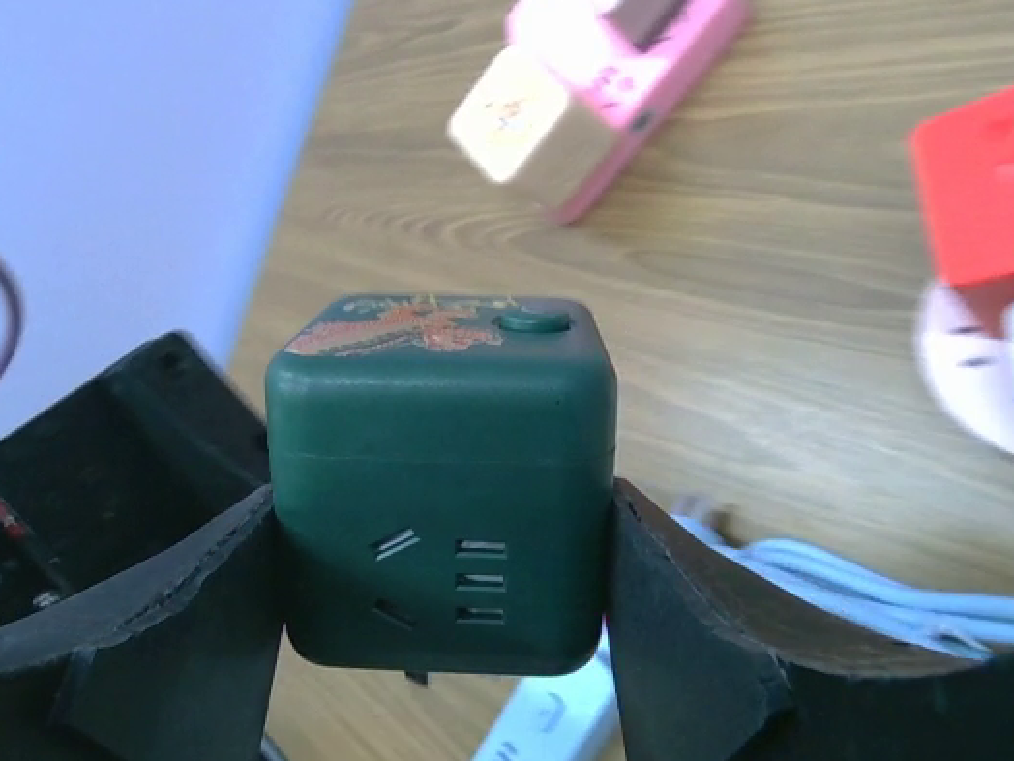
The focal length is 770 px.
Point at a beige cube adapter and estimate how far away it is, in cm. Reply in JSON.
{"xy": [523, 128], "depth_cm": 37.8}
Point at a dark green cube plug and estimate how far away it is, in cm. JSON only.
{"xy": [442, 425], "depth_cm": 11.7}
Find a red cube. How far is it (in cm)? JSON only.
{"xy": [1001, 163], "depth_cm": 22.7}
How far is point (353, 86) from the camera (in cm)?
67.4
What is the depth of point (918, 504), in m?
0.301
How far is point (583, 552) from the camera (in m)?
0.124
